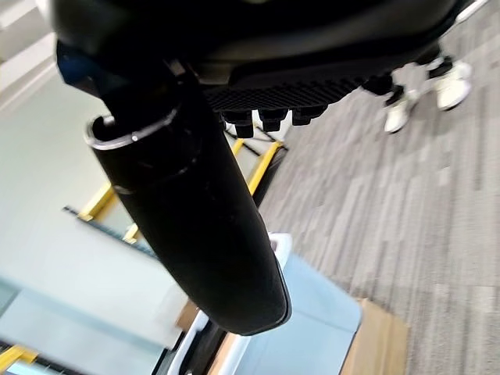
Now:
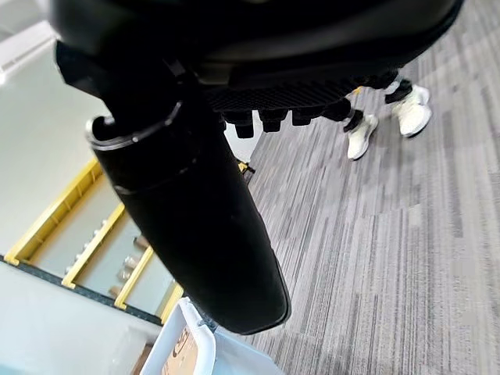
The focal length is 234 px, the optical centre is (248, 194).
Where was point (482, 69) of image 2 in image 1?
out of view
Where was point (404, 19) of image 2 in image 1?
on the gripper
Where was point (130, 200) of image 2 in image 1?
on the gripper
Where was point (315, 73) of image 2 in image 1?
on the gripper
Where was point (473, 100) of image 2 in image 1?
out of view
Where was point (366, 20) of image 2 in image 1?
on the gripper
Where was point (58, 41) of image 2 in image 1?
on the gripper
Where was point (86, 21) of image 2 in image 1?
on the gripper
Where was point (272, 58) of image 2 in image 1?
on the gripper
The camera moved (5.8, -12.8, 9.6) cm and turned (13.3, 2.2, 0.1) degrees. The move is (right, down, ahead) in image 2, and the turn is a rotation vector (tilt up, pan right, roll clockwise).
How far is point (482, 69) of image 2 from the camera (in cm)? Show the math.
Match in image 1: out of view, so can't triangulate
Depth by eye: about 89.6 cm
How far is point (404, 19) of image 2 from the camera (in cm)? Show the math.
Match in image 1: it moves with the camera, so can't triangulate
Depth by eye: about 4.3 cm
